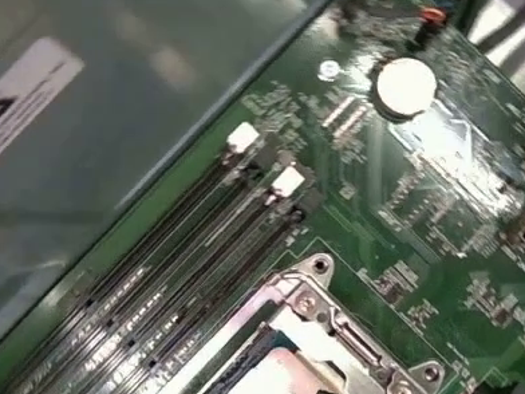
Let me know the depth of the spot at (x=137, y=55). In meters, please. Roughly 0.103m from the viewpoint.
Compared with the spot at (x=328, y=58), is the spot at (x=118, y=100) closer to the camera? yep
Tell which is farther away: the spot at (x=331, y=189) or the spot at (x=28, y=177). The spot at (x=331, y=189) is the farther one.
Distance of the spot at (x=462, y=193) from camera < 0.4m? yep
